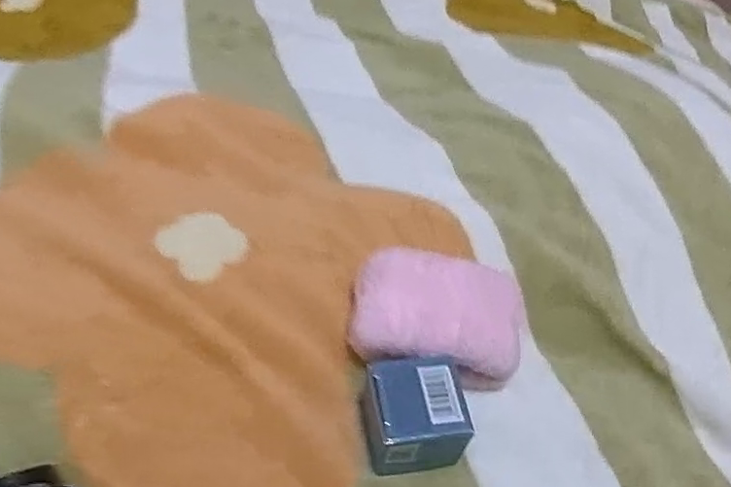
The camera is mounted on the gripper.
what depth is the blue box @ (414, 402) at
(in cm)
~23.6 cm
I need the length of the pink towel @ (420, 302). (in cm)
~7.9 cm
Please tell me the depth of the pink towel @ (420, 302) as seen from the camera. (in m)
~0.262 m
